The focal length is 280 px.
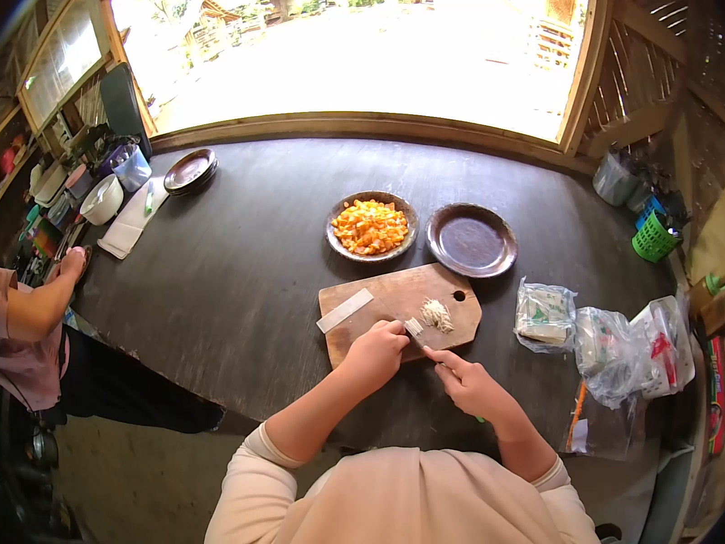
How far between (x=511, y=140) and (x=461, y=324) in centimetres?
61.7

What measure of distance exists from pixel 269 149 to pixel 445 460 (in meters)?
0.913

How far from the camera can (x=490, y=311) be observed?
1.525 feet

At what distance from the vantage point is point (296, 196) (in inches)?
26.08

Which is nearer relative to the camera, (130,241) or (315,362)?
(315,362)

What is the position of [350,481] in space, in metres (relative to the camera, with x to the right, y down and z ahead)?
(-0.015, 0.226, 0.241)

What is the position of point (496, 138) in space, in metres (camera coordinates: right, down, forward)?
(0.399, -0.398, 0.701)

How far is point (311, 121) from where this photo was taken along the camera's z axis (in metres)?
0.817

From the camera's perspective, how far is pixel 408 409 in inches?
15.48

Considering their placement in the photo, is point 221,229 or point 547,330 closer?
point 547,330

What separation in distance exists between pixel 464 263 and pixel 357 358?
0.283m

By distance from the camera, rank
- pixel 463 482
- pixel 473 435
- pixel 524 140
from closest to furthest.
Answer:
1. pixel 463 482
2. pixel 473 435
3. pixel 524 140

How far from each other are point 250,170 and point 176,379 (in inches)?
23.90

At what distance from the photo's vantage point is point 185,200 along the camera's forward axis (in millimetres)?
691

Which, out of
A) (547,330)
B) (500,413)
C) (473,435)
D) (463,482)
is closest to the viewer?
(463,482)

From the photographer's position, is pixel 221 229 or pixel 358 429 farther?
pixel 221 229

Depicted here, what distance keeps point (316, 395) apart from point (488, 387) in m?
0.227

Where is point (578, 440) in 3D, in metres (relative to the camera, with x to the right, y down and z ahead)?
(0.371, 0.295, 0.309)

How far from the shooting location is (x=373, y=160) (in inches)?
28.21

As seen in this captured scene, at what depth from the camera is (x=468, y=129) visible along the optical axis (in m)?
0.721

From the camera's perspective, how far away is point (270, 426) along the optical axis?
0.334 m

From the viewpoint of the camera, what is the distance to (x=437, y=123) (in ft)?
2.467

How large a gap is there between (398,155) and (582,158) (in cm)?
63.9
